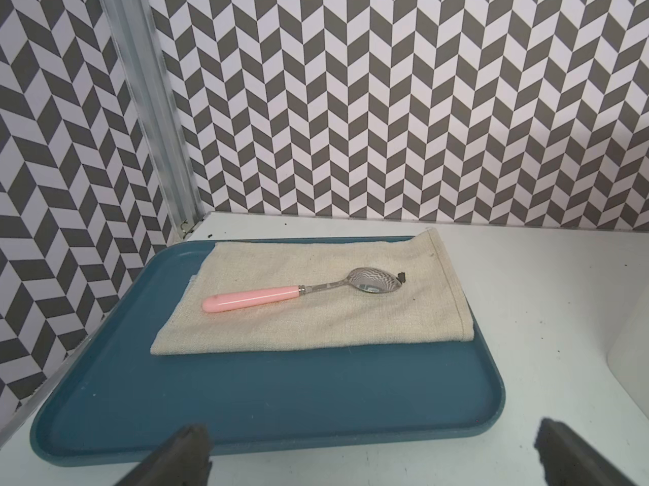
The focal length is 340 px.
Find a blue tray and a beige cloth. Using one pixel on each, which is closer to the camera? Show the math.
Blue tray: pixel (371, 394), depth ≈ 25.0 cm
Beige cloth: pixel (344, 315), depth ≈ 29.6 cm
Depths: 25.0 < 29.6
Answer: blue tray
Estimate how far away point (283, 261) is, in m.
0.37
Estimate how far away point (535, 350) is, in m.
0.29
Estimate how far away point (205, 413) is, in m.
0.24
